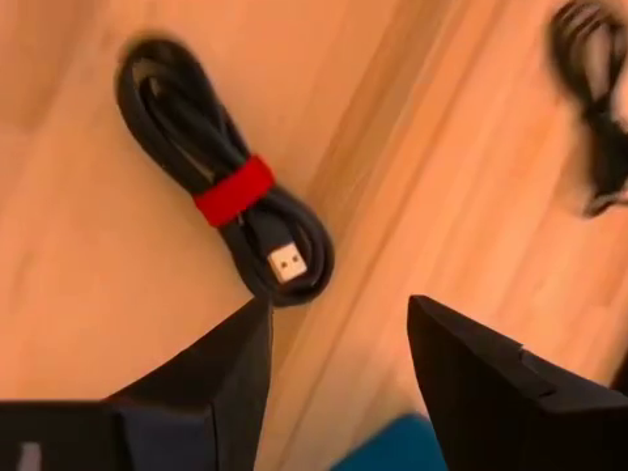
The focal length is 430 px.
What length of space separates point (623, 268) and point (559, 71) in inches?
5.63

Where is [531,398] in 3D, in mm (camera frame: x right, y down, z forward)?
(32, 24, 63)

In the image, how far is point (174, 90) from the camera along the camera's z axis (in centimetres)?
14.8

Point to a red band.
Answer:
(233,187)

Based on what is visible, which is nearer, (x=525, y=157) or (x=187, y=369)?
(x=187, y=369)

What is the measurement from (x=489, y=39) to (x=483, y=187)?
74 millimetres

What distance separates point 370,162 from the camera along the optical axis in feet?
0.665

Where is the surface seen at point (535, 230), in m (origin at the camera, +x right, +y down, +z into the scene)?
(0.129, -0.003, 0.249)

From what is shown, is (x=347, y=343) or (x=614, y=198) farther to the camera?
(x=614, y=198)

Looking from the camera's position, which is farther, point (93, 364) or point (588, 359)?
point (588, 359)

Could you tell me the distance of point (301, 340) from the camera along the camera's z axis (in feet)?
0.682

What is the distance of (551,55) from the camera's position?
8.99 inches

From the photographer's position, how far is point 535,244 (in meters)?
0.251

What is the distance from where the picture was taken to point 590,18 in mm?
232

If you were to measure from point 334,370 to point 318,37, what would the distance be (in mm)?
159

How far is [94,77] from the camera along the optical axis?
0.511 ft

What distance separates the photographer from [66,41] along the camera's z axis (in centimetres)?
15.0

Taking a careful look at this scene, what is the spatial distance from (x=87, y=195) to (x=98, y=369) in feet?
0.241
